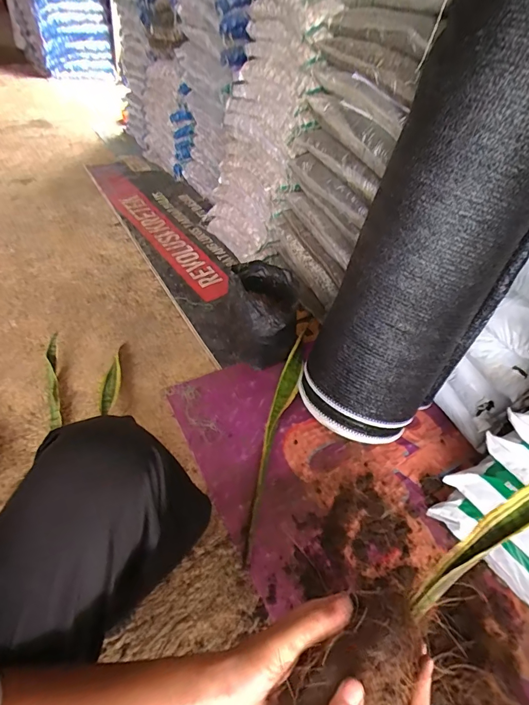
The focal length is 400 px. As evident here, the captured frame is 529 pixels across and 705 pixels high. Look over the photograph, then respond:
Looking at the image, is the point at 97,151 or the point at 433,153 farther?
the point at 97,151

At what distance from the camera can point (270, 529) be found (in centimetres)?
72.6

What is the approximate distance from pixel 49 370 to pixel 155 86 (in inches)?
45.66

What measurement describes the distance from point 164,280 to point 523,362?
0.945 m

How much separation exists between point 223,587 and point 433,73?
911mm

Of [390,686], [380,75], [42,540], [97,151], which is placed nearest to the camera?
[390,686]

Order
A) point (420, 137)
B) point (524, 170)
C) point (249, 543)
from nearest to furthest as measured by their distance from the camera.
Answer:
point (524, 170) < point (420, 137) < point (249, 543)

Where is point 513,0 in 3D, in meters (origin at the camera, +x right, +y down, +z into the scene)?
(0.320, -0.454, 0.509)

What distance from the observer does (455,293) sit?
663 millimetres

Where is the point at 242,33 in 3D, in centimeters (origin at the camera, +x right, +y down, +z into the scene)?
(-6.0, -84.9, 105.1)

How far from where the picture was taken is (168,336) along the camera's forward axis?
1045 mm

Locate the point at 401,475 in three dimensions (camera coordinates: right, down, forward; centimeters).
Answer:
(29.5, 26.6, 85.3)

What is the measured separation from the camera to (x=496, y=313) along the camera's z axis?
82.3 cm

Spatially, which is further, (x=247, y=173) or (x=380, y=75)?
(x=247, y=173)

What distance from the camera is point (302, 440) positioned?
2.904ft

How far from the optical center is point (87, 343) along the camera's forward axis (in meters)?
0.993

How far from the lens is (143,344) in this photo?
101.1 centimetres

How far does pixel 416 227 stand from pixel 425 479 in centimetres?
52.7

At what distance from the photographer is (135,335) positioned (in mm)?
1039

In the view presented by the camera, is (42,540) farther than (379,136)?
No

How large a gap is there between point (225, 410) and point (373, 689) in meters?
0.682

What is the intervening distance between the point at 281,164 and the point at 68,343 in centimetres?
72.0

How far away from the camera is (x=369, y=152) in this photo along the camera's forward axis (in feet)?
2.695
